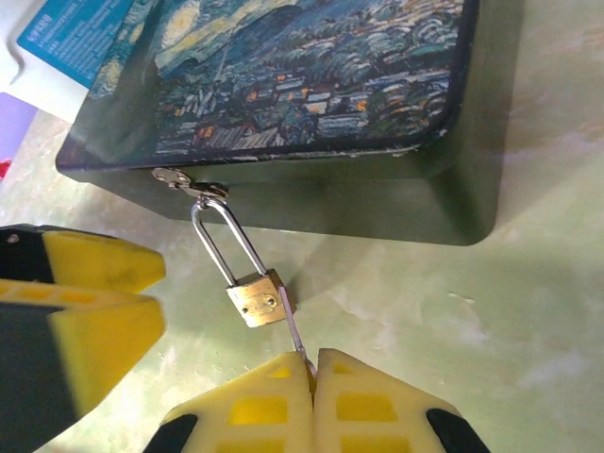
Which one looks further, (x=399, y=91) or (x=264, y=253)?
(x=264, y=253)

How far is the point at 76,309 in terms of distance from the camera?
0.112 meters

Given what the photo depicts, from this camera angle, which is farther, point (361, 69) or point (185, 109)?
point (185, 109)

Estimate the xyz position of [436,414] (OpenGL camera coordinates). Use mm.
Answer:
(22, -32, -61)

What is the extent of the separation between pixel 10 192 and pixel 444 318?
63.5cm

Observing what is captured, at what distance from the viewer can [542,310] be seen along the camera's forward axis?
5.42 inches

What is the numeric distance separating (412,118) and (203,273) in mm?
189

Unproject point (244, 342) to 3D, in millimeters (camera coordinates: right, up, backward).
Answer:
(-34, -65, -208)

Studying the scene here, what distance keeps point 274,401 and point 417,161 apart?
0.069 m

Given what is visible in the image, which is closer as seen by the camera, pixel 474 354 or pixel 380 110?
pixel 380 110

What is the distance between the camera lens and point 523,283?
5.68 inches

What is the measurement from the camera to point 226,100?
5.83 inches

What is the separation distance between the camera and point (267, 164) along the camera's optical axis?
12.5 centimetres

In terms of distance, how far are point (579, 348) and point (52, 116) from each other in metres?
0.685

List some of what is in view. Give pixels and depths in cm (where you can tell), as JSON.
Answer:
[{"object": "padlock", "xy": [256, 300], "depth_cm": 18.9}, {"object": "silver hasp", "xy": [188, 185], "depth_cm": 16.6}, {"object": "table", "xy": [529, 311], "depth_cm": 14.0}, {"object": "key", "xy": [293, 330]}, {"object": "Starry Night box", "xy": [310, 85], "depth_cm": 12.2}]

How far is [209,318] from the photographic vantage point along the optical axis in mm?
229

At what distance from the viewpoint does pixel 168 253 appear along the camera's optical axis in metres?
0.276

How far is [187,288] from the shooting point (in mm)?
250
